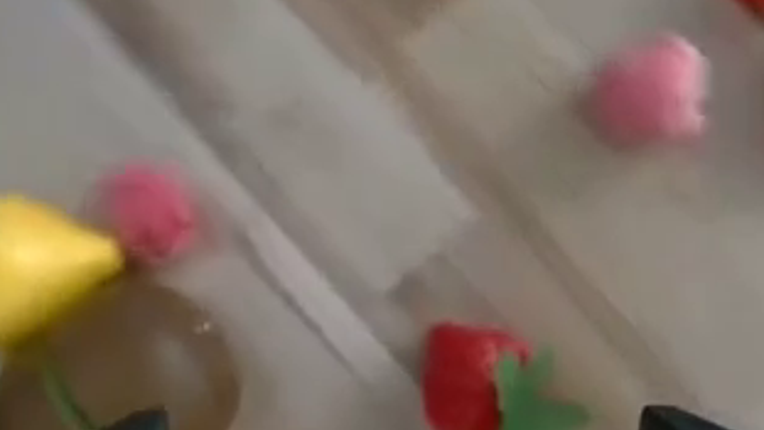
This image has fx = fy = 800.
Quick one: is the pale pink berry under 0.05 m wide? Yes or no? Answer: Yes.
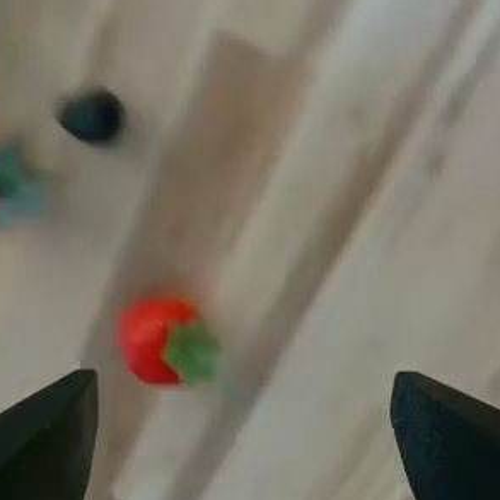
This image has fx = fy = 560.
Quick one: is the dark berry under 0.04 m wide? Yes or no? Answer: Yes.
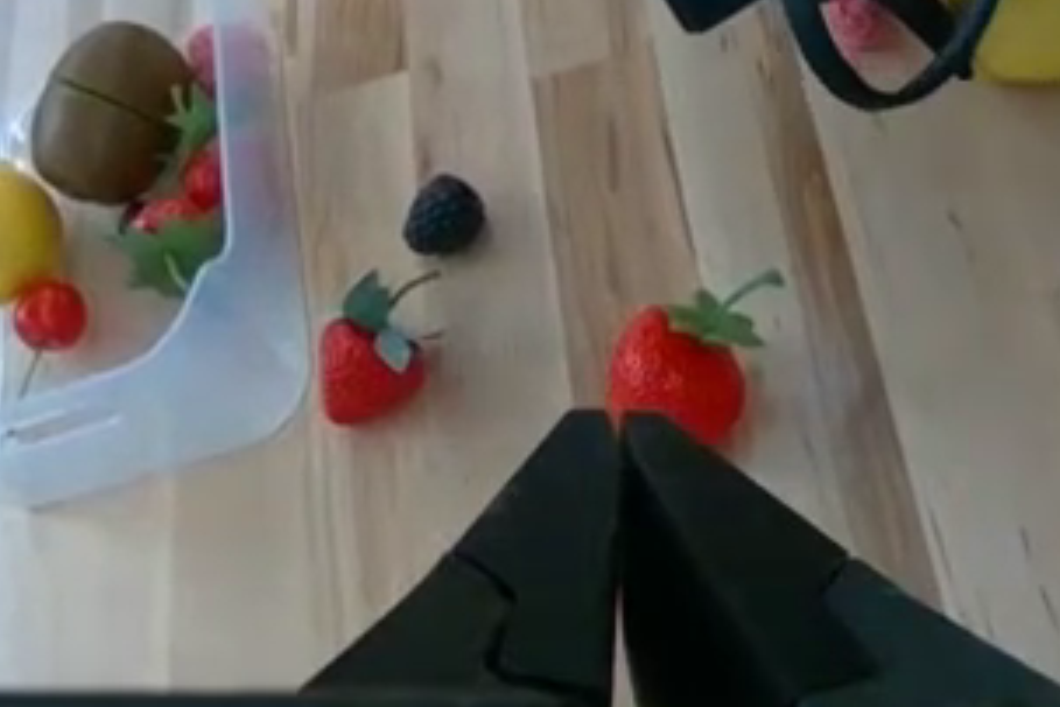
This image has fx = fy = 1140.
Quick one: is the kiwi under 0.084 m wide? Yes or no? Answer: Yes.
